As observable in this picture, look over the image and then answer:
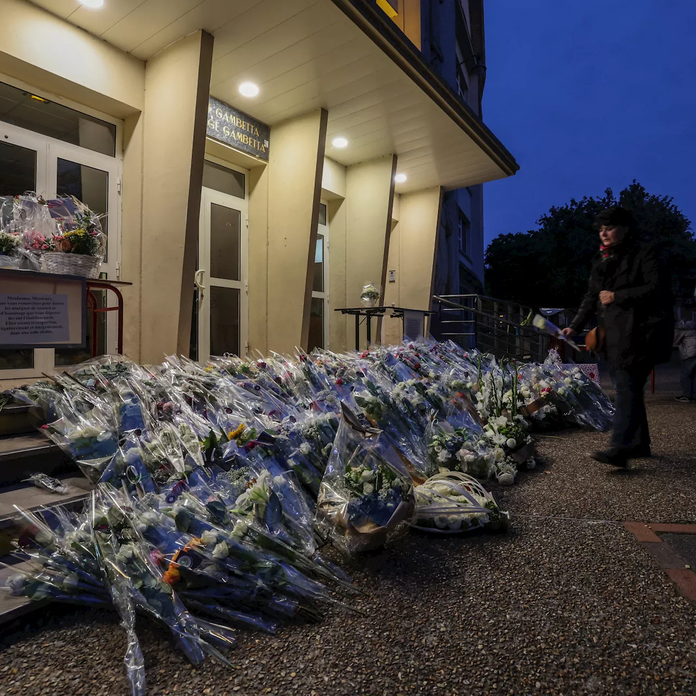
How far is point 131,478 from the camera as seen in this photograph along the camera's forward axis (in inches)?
80.0

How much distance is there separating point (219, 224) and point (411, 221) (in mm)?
4285

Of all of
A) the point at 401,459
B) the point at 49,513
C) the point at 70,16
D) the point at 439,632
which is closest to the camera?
the point at 439,632

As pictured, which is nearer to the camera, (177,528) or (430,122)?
(177,528)

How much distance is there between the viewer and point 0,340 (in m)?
2.66

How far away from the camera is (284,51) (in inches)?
192

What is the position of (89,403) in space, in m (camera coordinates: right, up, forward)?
(-1.42, -0.31, 2.55)

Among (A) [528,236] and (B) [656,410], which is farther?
(A) [528,236]

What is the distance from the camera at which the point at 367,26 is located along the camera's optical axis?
4559 mm

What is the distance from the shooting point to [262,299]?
252 inches

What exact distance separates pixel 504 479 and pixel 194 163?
3977mm

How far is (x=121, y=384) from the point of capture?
8.66 feet

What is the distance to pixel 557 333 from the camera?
369cm

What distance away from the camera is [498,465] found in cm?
308

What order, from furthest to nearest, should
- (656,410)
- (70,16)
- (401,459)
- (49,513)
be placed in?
1. (656,410)
2. (70,16)
3. (401,459)
4. (49,513)

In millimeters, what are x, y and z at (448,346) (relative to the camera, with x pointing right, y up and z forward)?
(1149, 15, 5285)

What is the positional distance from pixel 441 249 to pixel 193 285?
26.8 feet

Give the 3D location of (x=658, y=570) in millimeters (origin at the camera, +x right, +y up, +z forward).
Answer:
(1272, -909, 1898)

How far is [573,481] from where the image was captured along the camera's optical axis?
3.04 m

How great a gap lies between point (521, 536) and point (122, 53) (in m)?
5.68

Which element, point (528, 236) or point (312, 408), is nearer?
point (312, 408)

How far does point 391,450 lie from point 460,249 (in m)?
12.9

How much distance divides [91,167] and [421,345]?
3925mm
